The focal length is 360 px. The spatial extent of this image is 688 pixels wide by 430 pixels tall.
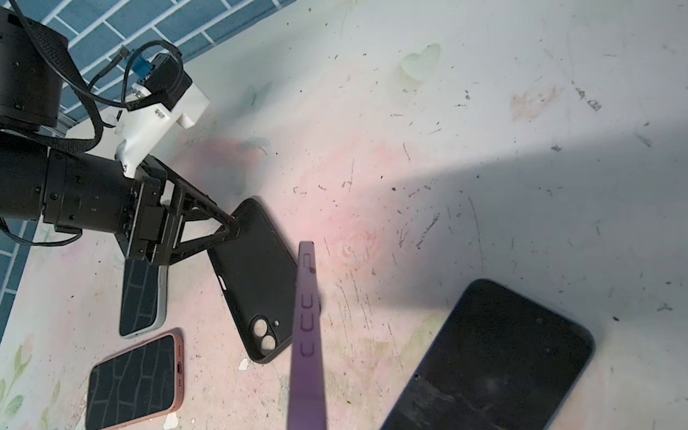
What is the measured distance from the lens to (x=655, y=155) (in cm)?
24.0

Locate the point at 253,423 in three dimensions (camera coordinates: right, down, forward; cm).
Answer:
(-7.5, 16.2, 28.0)

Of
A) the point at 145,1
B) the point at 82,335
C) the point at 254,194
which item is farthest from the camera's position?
the point at 145,1

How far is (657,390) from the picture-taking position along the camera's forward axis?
194mm

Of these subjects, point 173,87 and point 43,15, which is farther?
point 43,15

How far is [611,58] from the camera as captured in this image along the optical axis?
0.902 ft

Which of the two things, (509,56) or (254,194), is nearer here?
(509,56)

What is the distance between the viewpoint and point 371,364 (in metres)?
0.259

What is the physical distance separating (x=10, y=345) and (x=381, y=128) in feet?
2.200

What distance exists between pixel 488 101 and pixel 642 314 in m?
0.165

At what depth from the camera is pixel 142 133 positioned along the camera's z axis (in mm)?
270

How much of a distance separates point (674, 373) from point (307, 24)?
42.6 centimetres

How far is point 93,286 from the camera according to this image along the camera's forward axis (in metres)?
0.466

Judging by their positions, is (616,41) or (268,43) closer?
(616,41)

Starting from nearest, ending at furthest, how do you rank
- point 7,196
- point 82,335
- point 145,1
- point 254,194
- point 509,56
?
point 7,196
point 509,56
point 254,194
point 82,335
point 145,1

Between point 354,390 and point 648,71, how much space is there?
26.6 centimetres

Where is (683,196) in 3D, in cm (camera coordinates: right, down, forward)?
(18.1, -0.7, 22.5)

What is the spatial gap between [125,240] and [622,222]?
13.16 inches

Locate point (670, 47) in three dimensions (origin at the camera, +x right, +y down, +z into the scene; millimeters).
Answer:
(193, -92, 262)

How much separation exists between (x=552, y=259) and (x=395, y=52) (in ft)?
0.727

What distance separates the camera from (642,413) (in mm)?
192

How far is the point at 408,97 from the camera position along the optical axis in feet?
1.111

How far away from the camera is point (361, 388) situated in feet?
0.838
